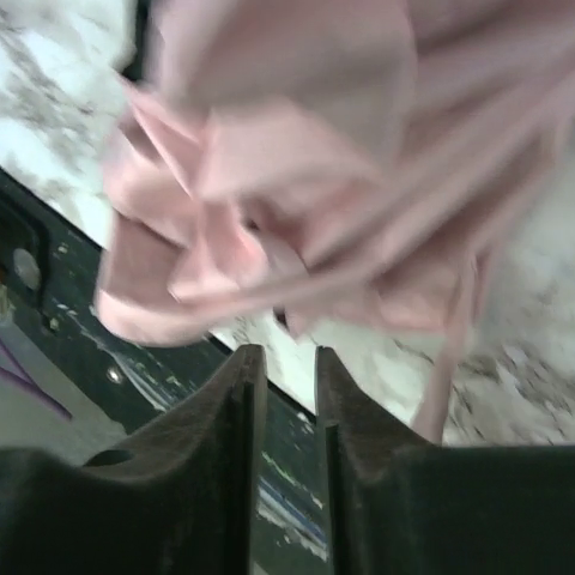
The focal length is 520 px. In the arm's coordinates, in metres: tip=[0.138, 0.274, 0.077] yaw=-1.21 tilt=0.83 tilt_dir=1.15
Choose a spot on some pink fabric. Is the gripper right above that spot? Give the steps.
Pink fabric: at (362, 212)
Going straight down, the gripper lands at: (397, 297)
Offset right in the image ≈ 0.024 m (measured parallel to the ground, though from here the point appears left of the landing spot)
Offset up in the image ≈ 0.043 m
Image right, in the arm's axes = (cos(yaw), sin(yaw)) = (cos(-1.21), sin(-1.21)) = (0.353, -0.936)
Image up, in the arm's axes = (-sin(yaw), cos(yaw)) = (0.936, 0.353)
Move = offset right × image right + offset up × image up = 0.024 × (0.353, -0.936) + 0.043 × (0.936, 0.353) = (0.049, -0.007) m
New position = tip + move = (0.138, 0.274) + (0.049, -0.007) = (0.187, 0.267) m
Length of the move = √(0.049² + (-0.007)²) = 0.049 m
Lined up (within 0.02 m)? 0.049 ≥ 0.02, so no
